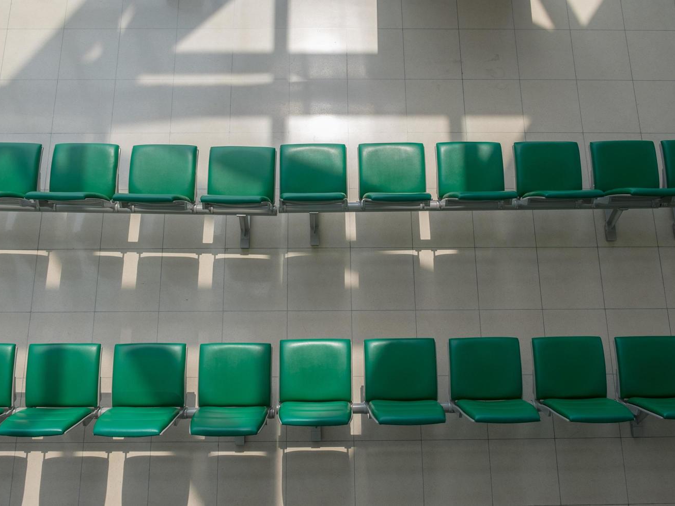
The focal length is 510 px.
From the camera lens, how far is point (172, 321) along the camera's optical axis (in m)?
4.20

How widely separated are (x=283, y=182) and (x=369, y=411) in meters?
1.96

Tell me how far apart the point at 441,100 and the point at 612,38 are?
188cm

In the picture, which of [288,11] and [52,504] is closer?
[52,504]

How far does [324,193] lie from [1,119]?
323 centimetres

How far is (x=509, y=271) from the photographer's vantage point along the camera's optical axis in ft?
14.5

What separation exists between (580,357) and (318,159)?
2581mm

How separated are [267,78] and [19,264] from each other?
2.75 metres

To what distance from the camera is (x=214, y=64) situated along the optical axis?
16.0ft

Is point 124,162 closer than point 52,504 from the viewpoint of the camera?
No

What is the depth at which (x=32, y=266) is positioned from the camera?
14.0 feet

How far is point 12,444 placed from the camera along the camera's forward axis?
12.8 ft

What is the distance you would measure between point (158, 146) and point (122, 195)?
2.37ft

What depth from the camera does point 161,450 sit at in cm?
392

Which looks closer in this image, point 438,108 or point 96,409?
point 96,409

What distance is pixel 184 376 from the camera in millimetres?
3761

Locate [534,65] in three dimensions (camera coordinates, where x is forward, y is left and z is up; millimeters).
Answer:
(4997, -1908, 1813)

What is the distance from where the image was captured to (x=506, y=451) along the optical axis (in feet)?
13.1

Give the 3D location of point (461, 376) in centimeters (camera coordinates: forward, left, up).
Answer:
(383, -92, -92)

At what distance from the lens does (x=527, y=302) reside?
4352mm

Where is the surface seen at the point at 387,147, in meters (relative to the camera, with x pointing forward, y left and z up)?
(4.40, -0.42, 0.91)
